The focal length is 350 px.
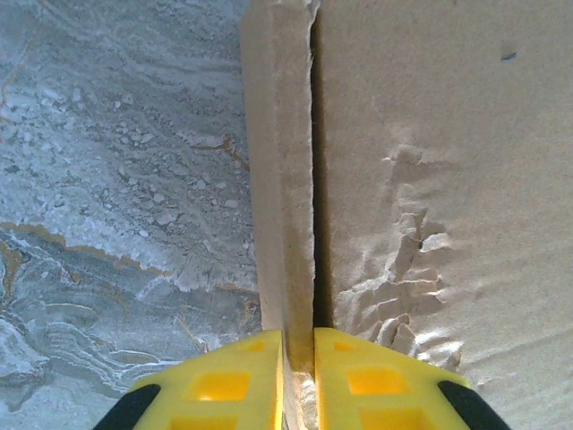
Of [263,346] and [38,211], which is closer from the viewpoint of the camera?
[263,346]

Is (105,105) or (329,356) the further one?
(105,105)

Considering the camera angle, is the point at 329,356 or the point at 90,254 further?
the point at 90,254

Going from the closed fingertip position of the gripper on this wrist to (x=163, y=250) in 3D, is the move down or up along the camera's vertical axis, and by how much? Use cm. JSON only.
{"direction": "up", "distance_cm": 2.3}

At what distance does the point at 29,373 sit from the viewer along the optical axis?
0.396 ft

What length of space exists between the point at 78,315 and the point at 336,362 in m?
0.097

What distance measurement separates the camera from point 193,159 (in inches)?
4.65

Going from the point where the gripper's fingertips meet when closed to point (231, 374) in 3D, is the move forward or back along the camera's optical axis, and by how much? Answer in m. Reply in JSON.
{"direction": "back", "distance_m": 0.023}

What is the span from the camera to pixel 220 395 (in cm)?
7.1

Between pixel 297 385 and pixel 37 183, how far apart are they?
9.7cm

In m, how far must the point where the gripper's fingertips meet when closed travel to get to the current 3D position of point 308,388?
0.012

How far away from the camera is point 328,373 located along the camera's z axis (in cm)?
6.6

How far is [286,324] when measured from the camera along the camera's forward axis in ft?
0.295

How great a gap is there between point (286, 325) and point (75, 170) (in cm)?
8.0

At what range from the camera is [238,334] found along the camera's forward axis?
142mm

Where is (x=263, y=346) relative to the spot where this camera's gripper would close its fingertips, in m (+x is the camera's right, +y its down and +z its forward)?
(-0.007, -0.006, -0.014)

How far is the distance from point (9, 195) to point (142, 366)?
0.075 metres

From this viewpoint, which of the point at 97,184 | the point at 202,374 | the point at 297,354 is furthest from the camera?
the point at 97,184

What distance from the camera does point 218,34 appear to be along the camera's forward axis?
11.0 cm

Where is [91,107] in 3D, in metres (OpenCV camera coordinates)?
(-0.060, -0.032, 0.105)

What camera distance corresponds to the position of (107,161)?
11.0 cm

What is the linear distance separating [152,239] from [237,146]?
0.044 metres

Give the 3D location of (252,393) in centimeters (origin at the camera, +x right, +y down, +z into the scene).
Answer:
(-0.7, 3.1, 6.1)

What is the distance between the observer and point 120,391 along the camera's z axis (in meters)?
0.133

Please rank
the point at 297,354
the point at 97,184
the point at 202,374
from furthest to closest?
the point at 97,184 > the point at 297,354 > the point at 202,374

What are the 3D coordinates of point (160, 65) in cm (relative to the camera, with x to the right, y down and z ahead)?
(-4.0, -4.6, 10.7)

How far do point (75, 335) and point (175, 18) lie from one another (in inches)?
4.36
